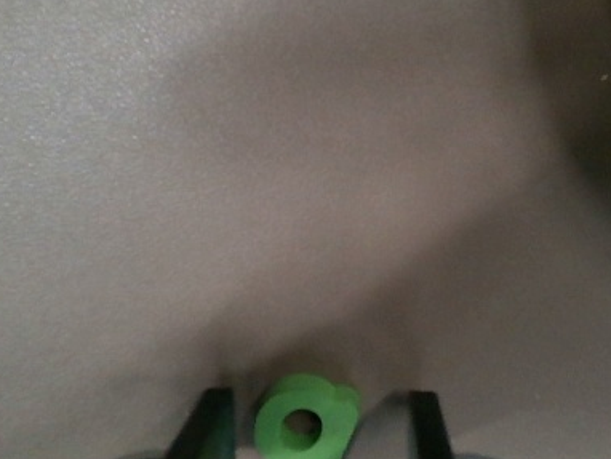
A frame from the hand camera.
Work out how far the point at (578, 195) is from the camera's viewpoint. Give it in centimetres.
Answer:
14.5
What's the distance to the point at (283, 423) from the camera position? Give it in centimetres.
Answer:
16.2
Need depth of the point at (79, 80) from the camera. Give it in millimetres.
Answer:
144
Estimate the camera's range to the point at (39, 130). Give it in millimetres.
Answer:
148
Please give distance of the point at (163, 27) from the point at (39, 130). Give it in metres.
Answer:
0.038
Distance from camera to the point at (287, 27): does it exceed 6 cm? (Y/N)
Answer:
Y.
